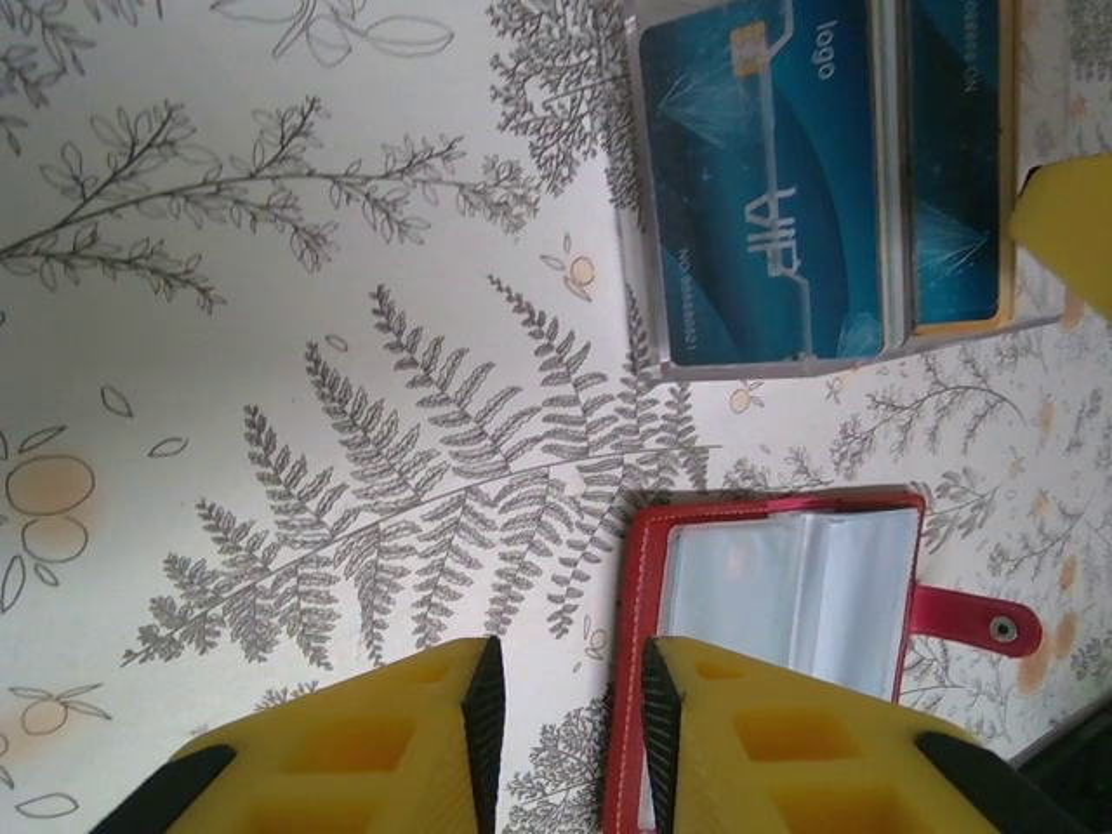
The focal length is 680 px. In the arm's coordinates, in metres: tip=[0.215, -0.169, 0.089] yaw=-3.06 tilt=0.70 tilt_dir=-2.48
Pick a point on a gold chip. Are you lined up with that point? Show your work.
Gold chip: pixel (747, 52)
Spot straight below the gripper: (381, 544)
Offset right in the image ~ 0.080 m
Offset up in the image ~ 0.114 m
Image right, in the arm's axes = (cos(yaw), sin(yaw)) = (cos(-3.06), sin(-3.06)) = (-0.997, -0.082)
Image up, in the arm's axes = (-sin(yaw), cos(yaw)) = (0.082, -0.997)
Move = offset right * image right + offset up * image up = 0.080 * (-0.997, -0.082) + 0.114 * (0.082, -0.997) = (-0.070, -0.120) m
Goal = tip + move = (0.215, -0.169) + (-0.070, -0.120) = (0.145, -0.289) m
Distance to move = sqrt((-0.070)**2 + (-0.120)**2) = 0.139 m
Lined up (within 0.02 m)? 0.139 >= 0.02, so no
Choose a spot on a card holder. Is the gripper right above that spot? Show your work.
Card holder: pixel (791, 600)
Spot straight below the gripper: (381, 544)
Offset right in the image ~ 0.137 m
Offset up in the image ~ -0.041 m
Image right, in the arm's axes = (cos(yaw), sin(yaw)) = (cos(-3.06), sin(-3.06)) = (-0.997, -0.082)
Image up, in the arm's axes = (-sin(yaw), cos(yaw)) = (0.082, -0.997)
Move = offset right * image right + offset up * image up = 0.137 * (-0.997, -0.082) + (-0.041) * (0.082, -0.997) = (-0.140, 0.030) m
Goal = tip + move = (0.215, -0.169) + (-0.140, 0.030) = (0.075, -0.139) m
Distance to move = sqrt((-0.140)**2 + 0.030**2) = 0.143 m
Lined up (within 0.02 m)? 0.143 >= 0.02, so no
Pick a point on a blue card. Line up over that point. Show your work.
Blue card: pixel (765, 193)
Spot straight below the gripper: (381, 544)
Offset right in the image ~ 0.085 m
Offset up in the image ~ 0.081 m
Image right, in the arm's axes = (cos(yaw), sin(yaw)) = (cos(-3.06), sin(-3.06)) = (-0.997, -0.082)
Image up, in the arm's axes = (-sin(yaw), cos(yaw)) = (0.082, -0.997)
Move = offset right * image right + offset up * image up = 0.085 * (-0.997, -0.082) + 0.081 * (0.082, -0.997) = (-0.078, -0.088) m
Goal = tip + move = (0.215, -0.169) + (-0.078, -0.088) = (0.137, -0.257) m
Distance to move = sqrt((-0.078)**2 + (-0.088)**2) = 0.118 m
Lined up already (within 0.02 m)? 0.118 >= 0.02, so no
